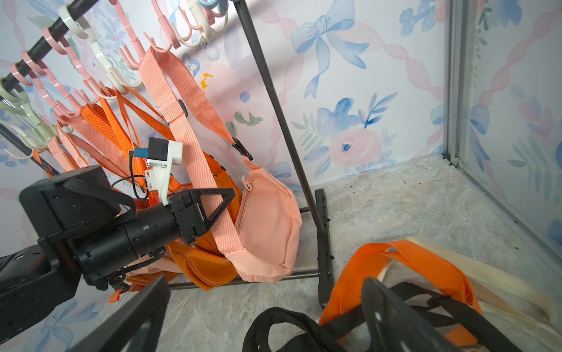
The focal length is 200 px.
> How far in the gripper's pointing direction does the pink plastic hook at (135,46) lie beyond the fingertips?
29.5 centimetres
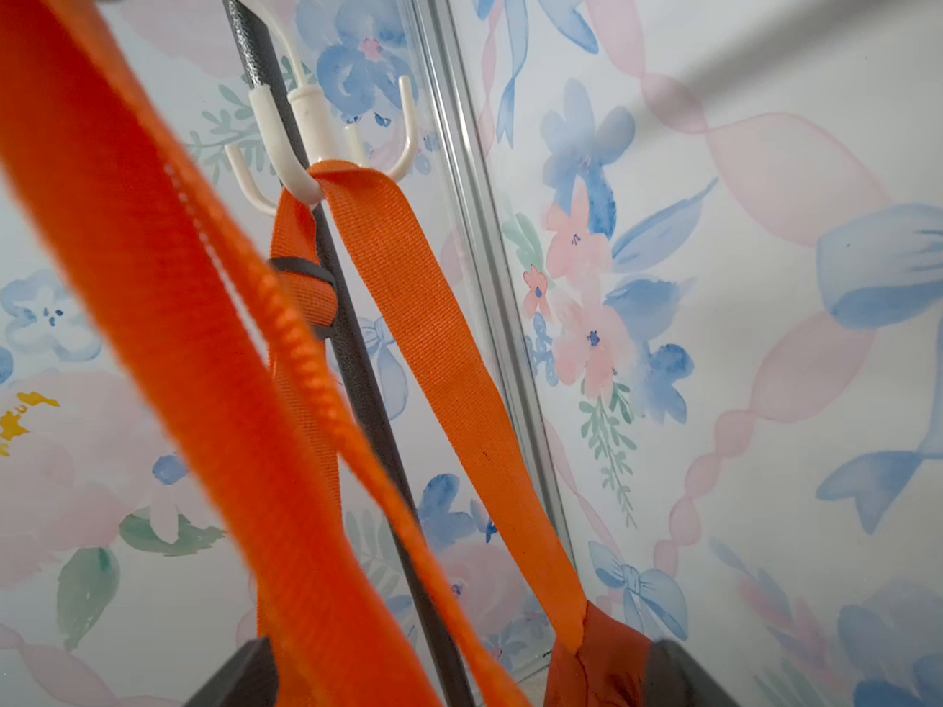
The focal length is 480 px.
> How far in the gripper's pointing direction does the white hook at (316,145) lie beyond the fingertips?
16.3 centimetres
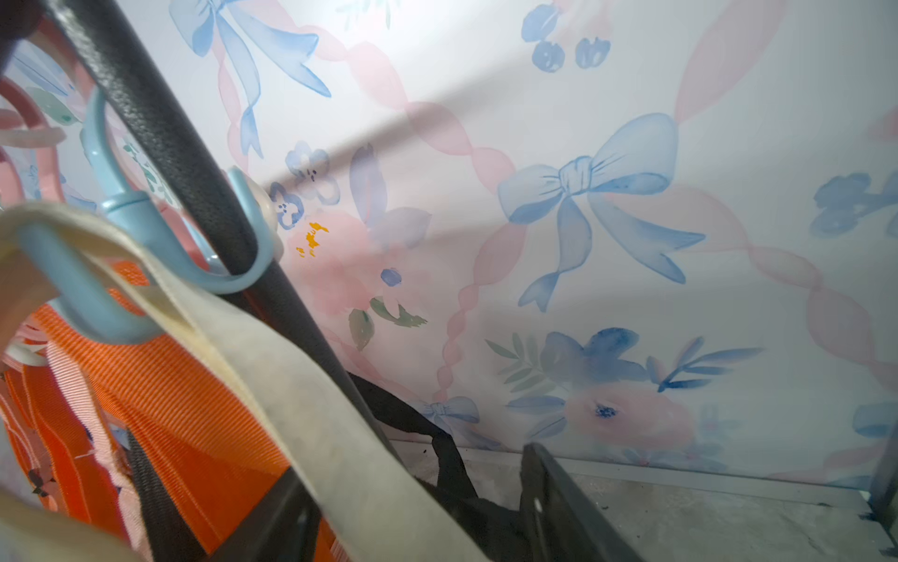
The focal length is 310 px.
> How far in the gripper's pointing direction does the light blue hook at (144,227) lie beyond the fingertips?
2.2 centimetres
